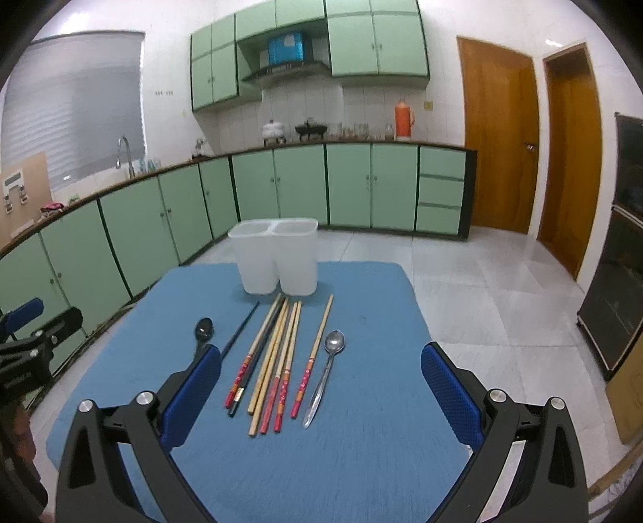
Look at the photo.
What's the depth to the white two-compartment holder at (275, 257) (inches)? Around 15.7 inches.
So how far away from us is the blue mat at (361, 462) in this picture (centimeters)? Around 18.9 centimeters.
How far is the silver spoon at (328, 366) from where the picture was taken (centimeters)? Around 29.9 centimeters.
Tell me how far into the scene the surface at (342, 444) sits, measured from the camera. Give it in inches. Around 8.2 inches.
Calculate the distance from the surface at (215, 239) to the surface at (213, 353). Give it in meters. Around 2.150 meters.
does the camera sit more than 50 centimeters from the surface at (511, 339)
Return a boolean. True
